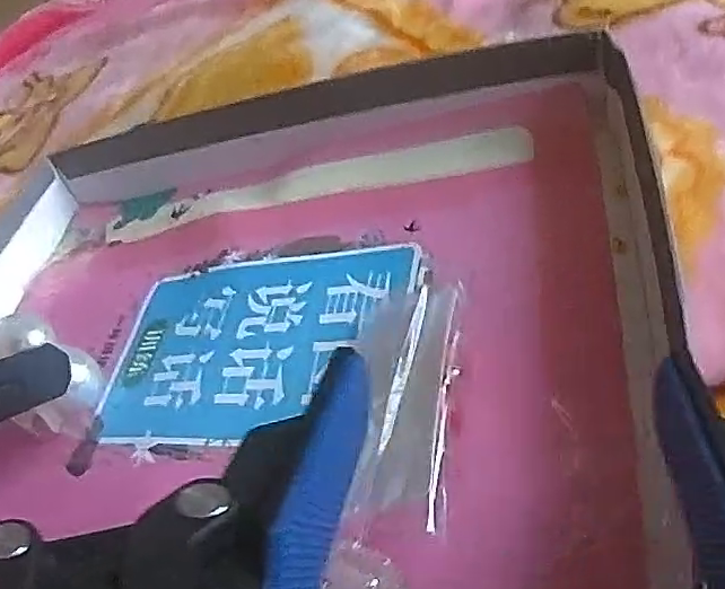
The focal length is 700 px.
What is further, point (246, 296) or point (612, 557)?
point (246, 296)

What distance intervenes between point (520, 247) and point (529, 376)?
5.6 centimetres

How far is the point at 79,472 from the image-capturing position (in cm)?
23.4

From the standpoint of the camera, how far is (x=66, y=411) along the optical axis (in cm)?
24.0

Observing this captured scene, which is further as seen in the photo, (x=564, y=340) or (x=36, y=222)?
(x=36, y=222)

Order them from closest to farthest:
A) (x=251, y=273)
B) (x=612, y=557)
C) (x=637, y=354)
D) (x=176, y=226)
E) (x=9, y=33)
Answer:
(x=612, y=557) < (x=637, y=354) < (x=251, y=273) < (x=176, y=226) < (x=9, y=33)

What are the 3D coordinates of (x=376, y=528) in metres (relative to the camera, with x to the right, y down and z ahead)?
(0.002, 0.063, 0.180)

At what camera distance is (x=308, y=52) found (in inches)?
16.75

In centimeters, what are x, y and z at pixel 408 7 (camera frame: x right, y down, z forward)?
(2.6, -18.9, 43.3)

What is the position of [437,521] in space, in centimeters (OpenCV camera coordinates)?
(1.8, 6.0, 17.5)

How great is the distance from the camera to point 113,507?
0.217m

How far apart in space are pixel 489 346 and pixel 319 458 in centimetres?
12.3

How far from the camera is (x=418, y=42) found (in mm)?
398

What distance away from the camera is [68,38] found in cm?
67.1

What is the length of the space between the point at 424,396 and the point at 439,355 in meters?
0.016

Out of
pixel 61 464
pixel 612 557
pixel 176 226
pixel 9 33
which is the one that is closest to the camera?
pixel 612 557

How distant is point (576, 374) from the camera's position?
0.632 ft

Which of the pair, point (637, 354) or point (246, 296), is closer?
point (637, 354)

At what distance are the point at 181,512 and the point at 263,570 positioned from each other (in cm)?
1.3

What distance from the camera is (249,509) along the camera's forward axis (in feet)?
0.276

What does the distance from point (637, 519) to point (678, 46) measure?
0.237 meters

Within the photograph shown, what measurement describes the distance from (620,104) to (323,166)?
13.6 centimetres

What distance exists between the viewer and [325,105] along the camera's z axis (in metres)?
0.306
